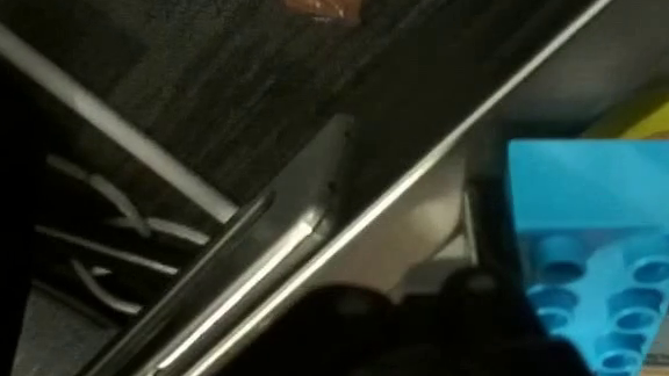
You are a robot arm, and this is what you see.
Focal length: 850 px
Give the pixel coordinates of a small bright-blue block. (604, 188)
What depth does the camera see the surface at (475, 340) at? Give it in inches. 4.2
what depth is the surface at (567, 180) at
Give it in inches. 6.0
